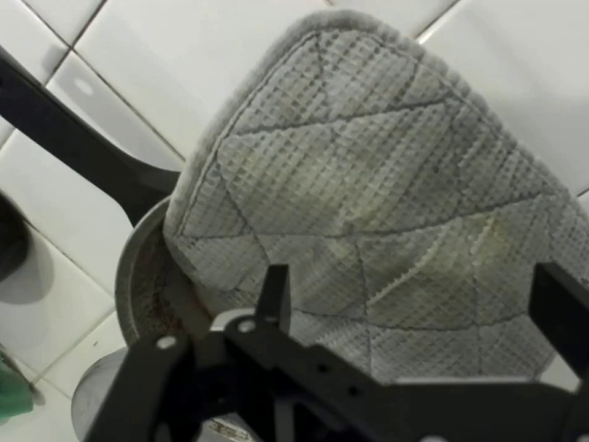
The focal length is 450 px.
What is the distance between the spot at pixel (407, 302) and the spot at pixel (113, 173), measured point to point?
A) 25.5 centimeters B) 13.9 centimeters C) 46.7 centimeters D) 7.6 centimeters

B

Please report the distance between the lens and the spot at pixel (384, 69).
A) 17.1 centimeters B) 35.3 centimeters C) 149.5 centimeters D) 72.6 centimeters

A

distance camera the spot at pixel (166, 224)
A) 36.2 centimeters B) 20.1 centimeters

B

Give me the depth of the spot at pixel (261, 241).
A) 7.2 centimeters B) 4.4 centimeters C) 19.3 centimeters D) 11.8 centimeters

C

